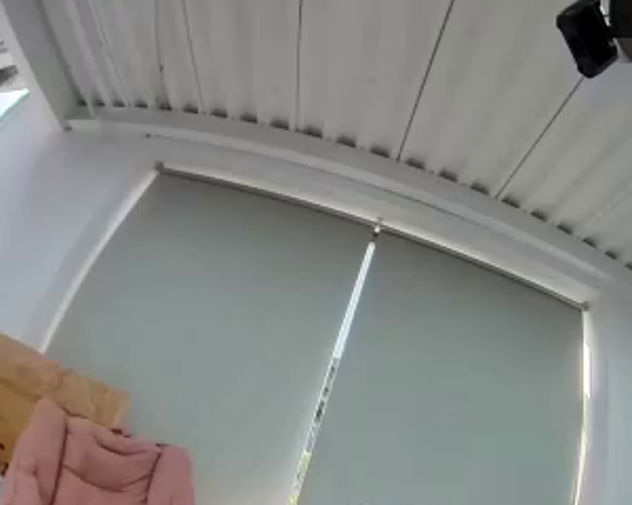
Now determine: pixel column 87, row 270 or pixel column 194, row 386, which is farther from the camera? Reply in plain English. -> Pixel column 87, row 270 is further.
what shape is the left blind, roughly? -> Roughly rectangular
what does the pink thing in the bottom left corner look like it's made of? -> It looks like soft, padded fabric.
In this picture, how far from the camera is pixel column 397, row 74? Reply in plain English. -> Pixel column 397, row 74 sits about 1.75 m away.
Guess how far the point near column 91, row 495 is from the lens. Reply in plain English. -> Looks like 0.77 m.
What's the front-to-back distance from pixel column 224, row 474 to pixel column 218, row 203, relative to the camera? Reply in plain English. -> 1.02 m.
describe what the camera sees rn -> A tilted view up at a wide window covered by two grey blinds under a ribbed white ceiling, with a pink padded item and something brown at the lower left.
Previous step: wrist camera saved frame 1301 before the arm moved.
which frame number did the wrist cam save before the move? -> It saved frame 1301.
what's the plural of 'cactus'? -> Cacti or cactuses
